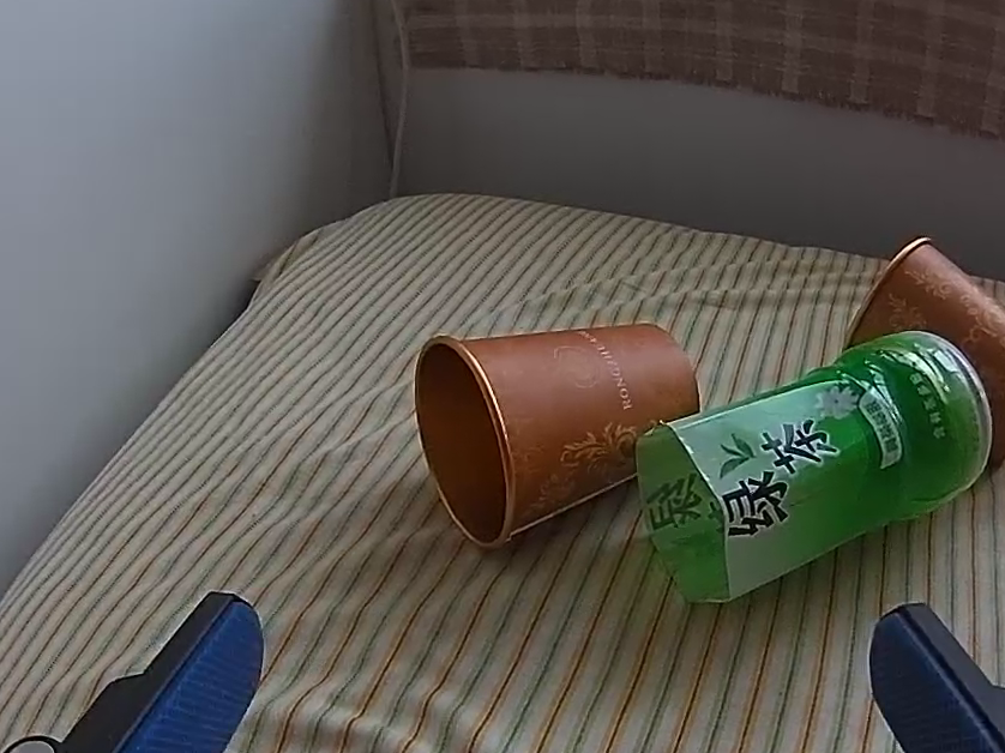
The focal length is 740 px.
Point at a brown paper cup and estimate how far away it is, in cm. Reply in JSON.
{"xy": [527, 425], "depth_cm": 21.8}
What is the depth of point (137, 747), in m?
0.07
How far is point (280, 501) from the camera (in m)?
0.27
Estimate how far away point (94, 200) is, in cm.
32.3
